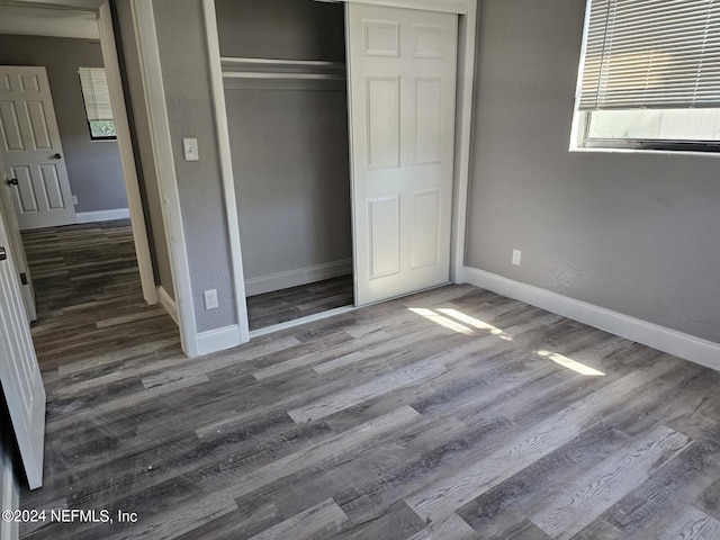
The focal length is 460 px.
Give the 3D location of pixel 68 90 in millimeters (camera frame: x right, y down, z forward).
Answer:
(-4237, -2604, 6664)

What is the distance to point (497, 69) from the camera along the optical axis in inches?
133

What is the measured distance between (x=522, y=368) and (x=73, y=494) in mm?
2244

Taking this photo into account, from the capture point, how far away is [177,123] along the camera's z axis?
254cm

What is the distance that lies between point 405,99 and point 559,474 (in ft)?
8.48

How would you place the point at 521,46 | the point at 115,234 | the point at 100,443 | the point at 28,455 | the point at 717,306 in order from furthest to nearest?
the point at 115,234 → the point at 521,46 → the point at 717,306 → the point at 100,443 → the point at 28,455

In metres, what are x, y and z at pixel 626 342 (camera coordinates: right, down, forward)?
(1.68, 0.46, 2.90)

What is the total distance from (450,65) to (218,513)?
326 centimetres

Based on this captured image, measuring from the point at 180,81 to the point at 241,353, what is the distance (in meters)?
1.62

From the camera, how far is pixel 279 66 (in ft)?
11.6

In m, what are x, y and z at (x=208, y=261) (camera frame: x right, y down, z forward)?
(-0.93, -0.05, 2.81)

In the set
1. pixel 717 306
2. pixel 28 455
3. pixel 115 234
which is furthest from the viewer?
pixel 115 234

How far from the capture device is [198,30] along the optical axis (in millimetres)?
2496

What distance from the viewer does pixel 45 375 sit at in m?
2.69

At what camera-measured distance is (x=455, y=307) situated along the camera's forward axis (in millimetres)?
3520

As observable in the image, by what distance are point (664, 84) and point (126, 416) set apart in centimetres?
339

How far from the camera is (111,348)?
302cm

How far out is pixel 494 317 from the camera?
3320mm

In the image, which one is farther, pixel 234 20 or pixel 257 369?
pixel 234 20

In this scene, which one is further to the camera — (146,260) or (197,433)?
(146,260)

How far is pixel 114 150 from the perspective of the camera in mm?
7105

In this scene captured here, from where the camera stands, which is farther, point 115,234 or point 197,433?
point 115,234

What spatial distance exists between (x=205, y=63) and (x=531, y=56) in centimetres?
214
